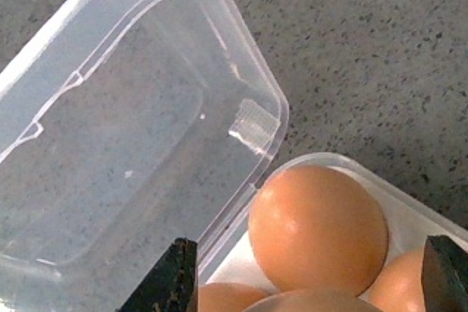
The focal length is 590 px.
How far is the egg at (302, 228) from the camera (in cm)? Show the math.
Physical span ≈ 4.1 cm
Endpoints: (248, 226), (386, 232)
Apparent span = √((386 − 248)² + (232 − 226)²) = 138 px
Distance = focal length × physical span / apparent span = 590 × 4.1 / 138 = 17.5 cm
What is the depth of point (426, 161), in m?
0.223
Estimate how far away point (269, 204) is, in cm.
17.3
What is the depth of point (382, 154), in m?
0.231
